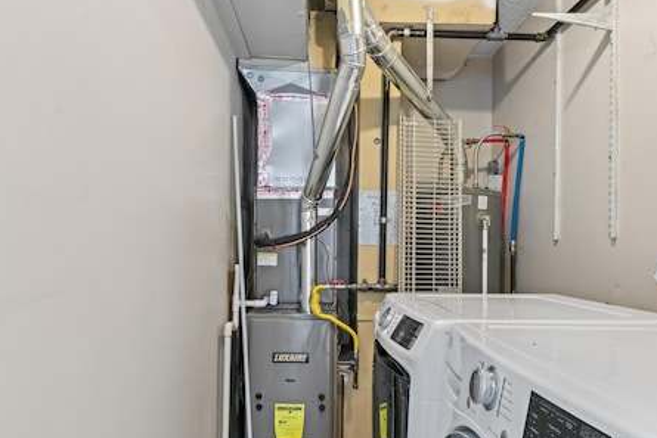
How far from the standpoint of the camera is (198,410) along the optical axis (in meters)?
1.53

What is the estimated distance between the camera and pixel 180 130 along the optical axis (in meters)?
1.37

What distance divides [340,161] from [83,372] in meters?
1.76

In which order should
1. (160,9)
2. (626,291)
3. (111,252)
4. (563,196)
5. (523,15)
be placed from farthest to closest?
(523,15) → (563,196) → (626,291) → (160,9) → (111,252)

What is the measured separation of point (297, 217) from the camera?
90.0 inches

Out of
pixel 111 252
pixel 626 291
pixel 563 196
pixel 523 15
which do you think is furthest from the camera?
pixel 523 15

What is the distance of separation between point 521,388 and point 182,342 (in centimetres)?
108

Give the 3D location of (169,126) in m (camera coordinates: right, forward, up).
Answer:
(-0.47, 1.26, 0.27)

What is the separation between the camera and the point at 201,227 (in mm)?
1582

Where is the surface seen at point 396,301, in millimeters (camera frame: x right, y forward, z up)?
(220, 1351, -272)

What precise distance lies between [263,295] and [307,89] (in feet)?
3.77

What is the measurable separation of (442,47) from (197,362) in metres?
2.08

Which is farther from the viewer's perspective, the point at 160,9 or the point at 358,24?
the point at 358,24

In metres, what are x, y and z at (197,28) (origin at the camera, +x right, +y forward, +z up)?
(-0.47, 1.57, 0.68)

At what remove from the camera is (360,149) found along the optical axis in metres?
2.30

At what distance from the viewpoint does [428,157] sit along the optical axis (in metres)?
2.20

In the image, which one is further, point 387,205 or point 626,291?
point 387,205

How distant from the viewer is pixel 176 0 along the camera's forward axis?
1.33 meters

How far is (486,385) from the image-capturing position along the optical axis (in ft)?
2.28

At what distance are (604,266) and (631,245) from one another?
158 millimetres

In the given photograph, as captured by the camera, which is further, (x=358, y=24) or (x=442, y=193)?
(x=442, y=193)

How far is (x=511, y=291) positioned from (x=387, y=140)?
112 cm

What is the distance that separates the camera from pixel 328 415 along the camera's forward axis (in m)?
1.99
